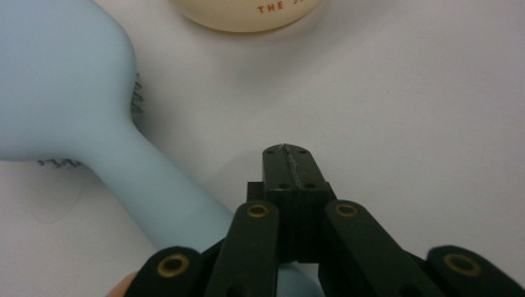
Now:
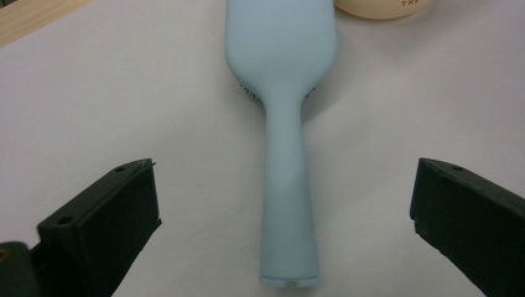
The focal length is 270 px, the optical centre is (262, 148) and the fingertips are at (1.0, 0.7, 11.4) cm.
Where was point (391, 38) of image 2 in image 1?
[263, 58]
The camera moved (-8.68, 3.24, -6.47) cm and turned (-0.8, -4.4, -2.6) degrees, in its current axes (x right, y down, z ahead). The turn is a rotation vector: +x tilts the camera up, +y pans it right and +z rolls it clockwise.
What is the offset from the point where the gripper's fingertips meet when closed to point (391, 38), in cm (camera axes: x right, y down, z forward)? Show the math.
Match in image 1: (263, 58)
Lens distortion: small
With the camera's turn undone = (263, 58) rotated by (0.8, 4.4, 2.6) degrees = (288, 54)
Shift in x = 288 - 391 = -103 px
Pixels from centre = 288 - 262 = 26 px
Depth = (focal length × move right - pixels from centre × move ahead) / shift = (270 × (-8.68) - 26 × (-6.47)) / (-103) = (-2343.6 - (-168.22)) / (-103) = -2175.38 / (-103) = 21.1 cm
Right of the camera ≈ 10.2 cm
Down from the camera ≈ -8.7 cm
Offset = (right, down, depth) - fingertips = (10.2, -8.7, 21.1) - (1.0, 0.7, 11.4) = (9.2, -9.4, 9.7) cm
Between the fingers? no
